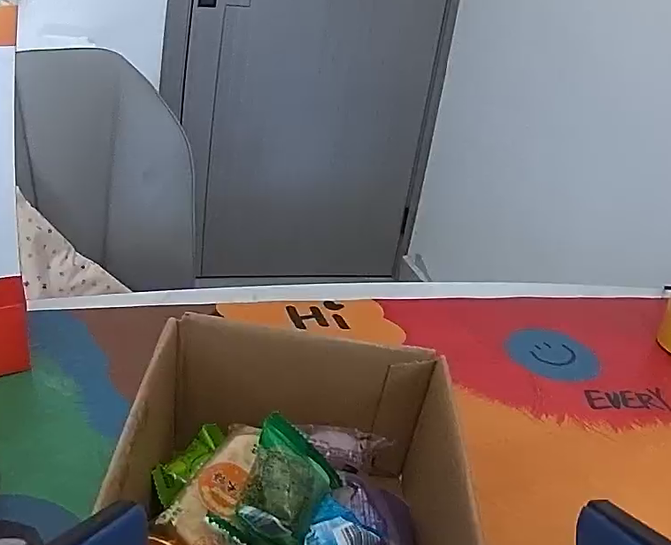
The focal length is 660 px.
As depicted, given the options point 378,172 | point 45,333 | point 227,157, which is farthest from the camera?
point 378,172

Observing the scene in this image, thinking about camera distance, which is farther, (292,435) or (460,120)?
(460,120)

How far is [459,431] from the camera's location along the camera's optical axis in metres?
0.311

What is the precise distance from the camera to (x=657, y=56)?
1175mm

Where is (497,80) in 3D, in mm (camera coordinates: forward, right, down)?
(1778, 452, -551)

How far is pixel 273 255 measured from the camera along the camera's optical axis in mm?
2231

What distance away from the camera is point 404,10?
196.0 cm

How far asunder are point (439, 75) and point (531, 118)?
1.842ft

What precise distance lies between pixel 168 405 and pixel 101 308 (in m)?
0.236

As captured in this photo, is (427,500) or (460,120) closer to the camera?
(427,500)

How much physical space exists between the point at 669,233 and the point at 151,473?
1.140 meters

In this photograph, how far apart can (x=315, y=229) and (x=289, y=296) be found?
5.295ft

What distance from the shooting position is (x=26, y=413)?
423 mm

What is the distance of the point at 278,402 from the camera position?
37.9 cm

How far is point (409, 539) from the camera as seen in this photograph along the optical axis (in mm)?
326

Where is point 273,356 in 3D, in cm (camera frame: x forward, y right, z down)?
(36.9, -3.5, 4.7)

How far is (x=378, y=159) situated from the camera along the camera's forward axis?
2179 mm

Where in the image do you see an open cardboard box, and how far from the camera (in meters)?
[455, 461], 0.302 meters
